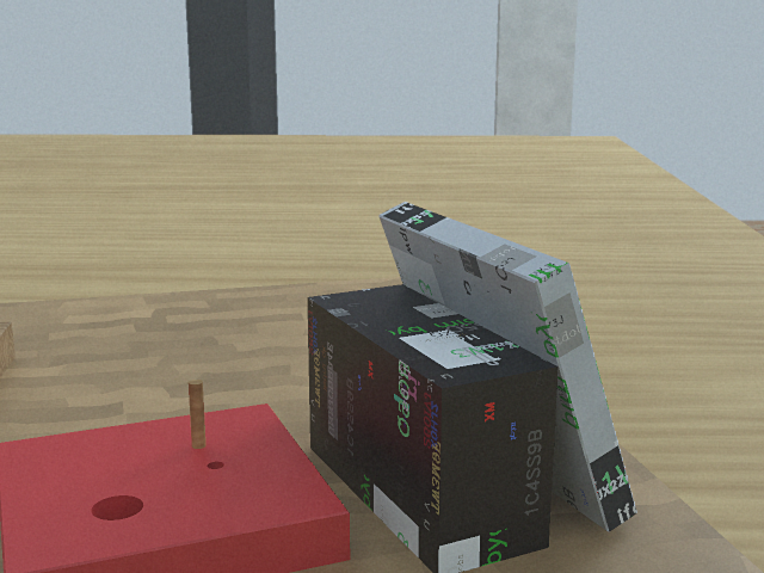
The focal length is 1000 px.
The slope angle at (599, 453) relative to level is 90 degrees.
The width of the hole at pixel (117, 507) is 1.3 cm.
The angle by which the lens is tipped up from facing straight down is 74 degrees.
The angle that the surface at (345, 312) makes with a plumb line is 90 degrees.
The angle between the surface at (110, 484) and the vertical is 90 degrees.
